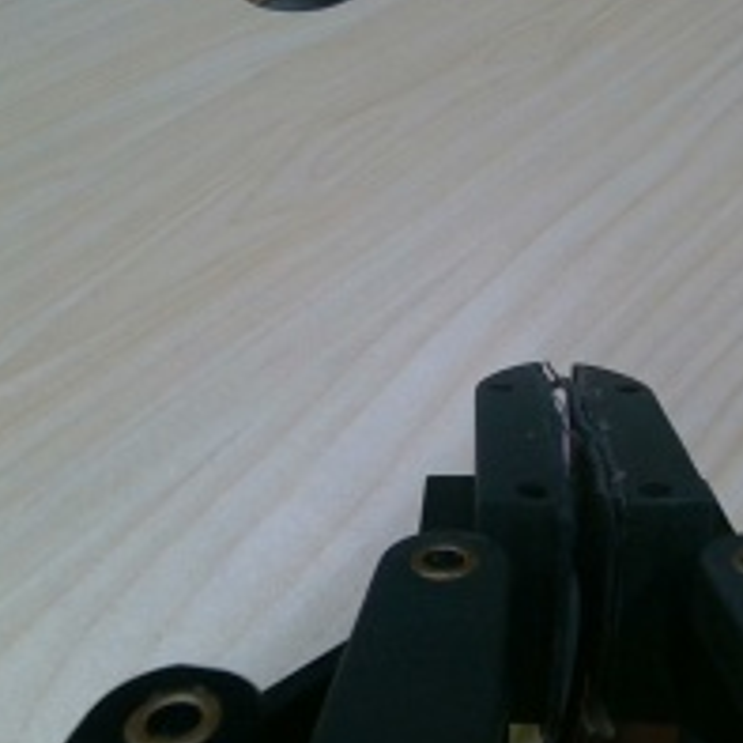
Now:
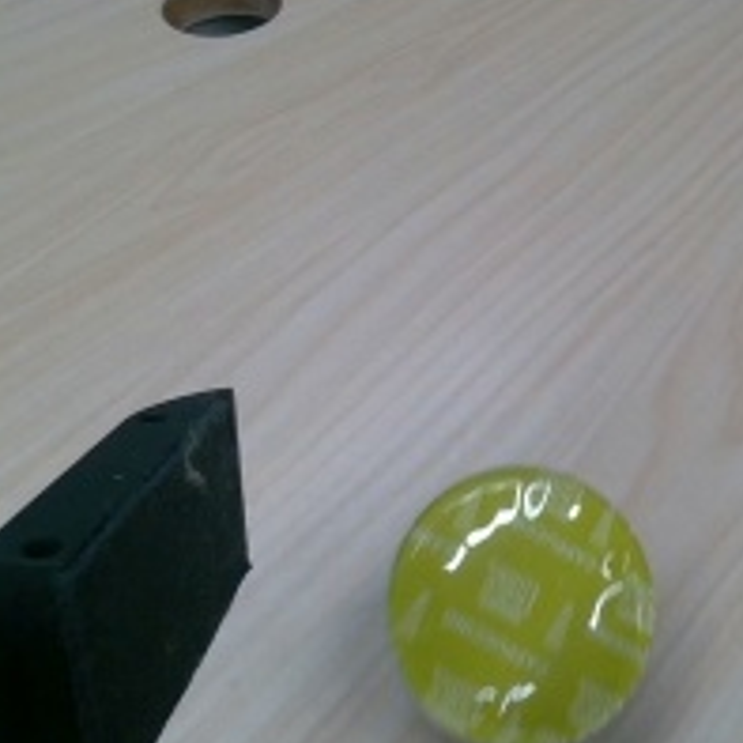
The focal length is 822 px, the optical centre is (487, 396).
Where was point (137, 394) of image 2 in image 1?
[218, 464]
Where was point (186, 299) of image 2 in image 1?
[277, 339]
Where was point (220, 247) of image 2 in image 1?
[316, 270]
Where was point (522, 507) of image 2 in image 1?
out of view
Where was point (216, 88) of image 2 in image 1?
[303, 72]
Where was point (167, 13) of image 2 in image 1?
out of view
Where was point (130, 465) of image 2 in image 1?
on the gripper
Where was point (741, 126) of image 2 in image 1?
out of view
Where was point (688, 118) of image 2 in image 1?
out of view
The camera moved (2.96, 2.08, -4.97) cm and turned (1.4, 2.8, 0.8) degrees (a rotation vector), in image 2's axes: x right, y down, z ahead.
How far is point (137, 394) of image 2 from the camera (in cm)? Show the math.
Same point in image 1: (218, 464)
Lens distortion: small
Without the rotation = (218, 464) rotated by (-1.4, -2.8, -0.8) degrees = (173, 490)
Shift in y = 490 - 394 = 96 px
Pixels from centre = 490 - 396 = 94 px
Depth = (focal length * move down - pixels from centre * move ahead) / shift = (822 * 2.08 - 94 * (-4.97)) / 96 = (1709.76 - (-467.18)) / 96 = 2176.94 / 96 = 22.7 cm
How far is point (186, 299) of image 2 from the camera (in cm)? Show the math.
Same point in image 1: (277, 339)
Lens distortion: small
Without the rotation = (277, 339) rotated by (-1.4, -2.8, -0.8) degrees = (233, 362)
Shift in y = 362 - 299 = 63 px
Pixels from centre = 362 - 396 = -34 px
Depth = (focal length * move down - pixels from centre * move ahead) / shift = (822 * 2.08 - (-34) * (-4.97)) / 63 = (1709.76 - 168.98) / 63 = 1540.78 / 63 = 24.5 cm
